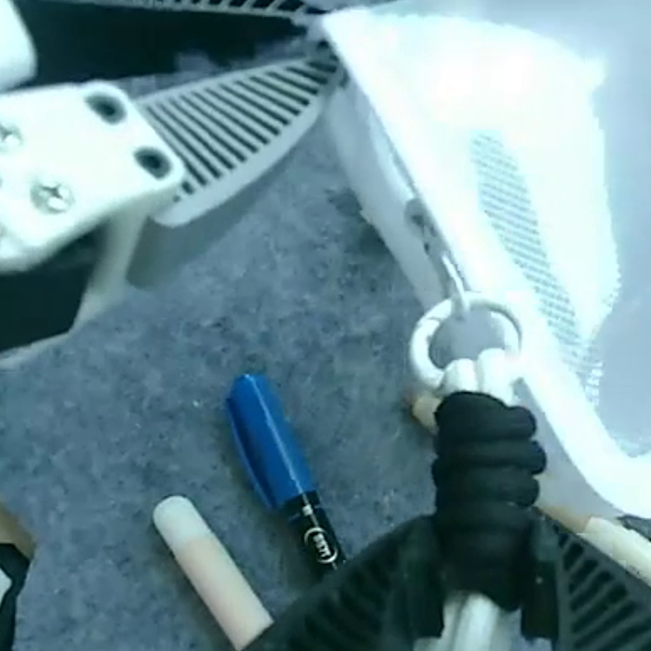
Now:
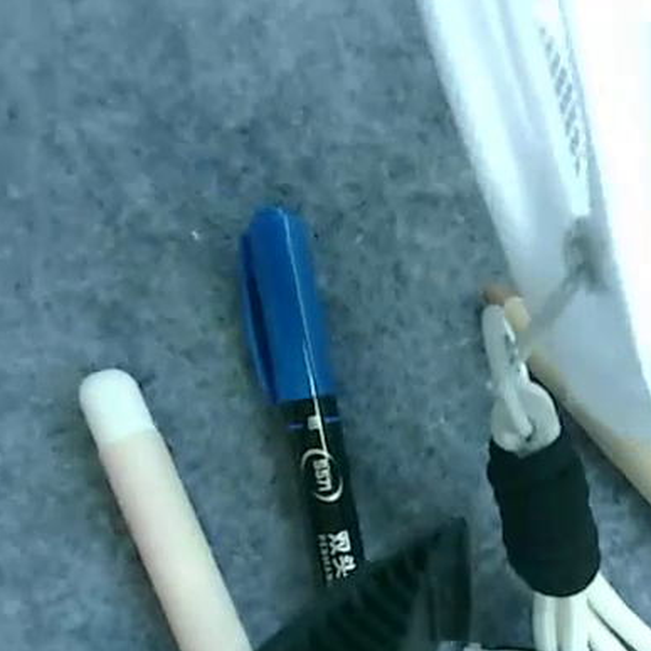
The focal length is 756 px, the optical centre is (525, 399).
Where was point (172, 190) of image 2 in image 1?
[176, 377]
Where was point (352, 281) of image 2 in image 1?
[308, 412]
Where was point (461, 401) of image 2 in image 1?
[403, 478]
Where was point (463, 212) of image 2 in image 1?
[379, 344]
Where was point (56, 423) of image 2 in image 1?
[123, 555]
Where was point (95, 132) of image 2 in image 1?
[115, 350]
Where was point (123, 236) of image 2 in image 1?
[147, 416]
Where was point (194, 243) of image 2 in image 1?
[196, 409]
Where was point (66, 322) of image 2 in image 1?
[119, 485]
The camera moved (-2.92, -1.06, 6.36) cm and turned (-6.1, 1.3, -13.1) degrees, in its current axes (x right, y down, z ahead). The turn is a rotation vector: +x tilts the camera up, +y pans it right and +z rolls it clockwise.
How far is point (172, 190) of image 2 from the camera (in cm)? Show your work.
Same point in image 1: (176, 377)
Lens distortion: small
With the camera's turn undone = (176, 377) rotated by (6.1, -1.3, 13.1) degrees = (174, 213)
Disparity in y = 213 − 190 = 23 px
Pixels from centre = 213 − 399 = -186 px
Depth = (focal length × move down − pixels from centre × move ahead) ÷ disparity = (756 × (-1.06) − (-186) × 6.36) ÷ 23 = (-801.36 − (-1182.96)) ÷ 23 = 381.6 ÷ 23 = 16.6 cm
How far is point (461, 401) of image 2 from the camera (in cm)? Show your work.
Same point in image 1: (403, 478)
Lens distortion: small
With the camera's turn undone = (403, 478) rotated by (6.1, -1.3, 13.1) degrees = (380, 366)
Disparity in x = 380 − 461 = -81 px
Pixels from centre = 380 − 525 = -145 px
Depth = (focal length × move right − pixels from centre × move ahead) ÷ disparity = (756 × (-2.92) − (-145) × 6.36) ÷ (-81) = (-2207.52 − (-922.2)) ÷ (-81) = -1285.32 ÷ (-81) = 15.9 cm
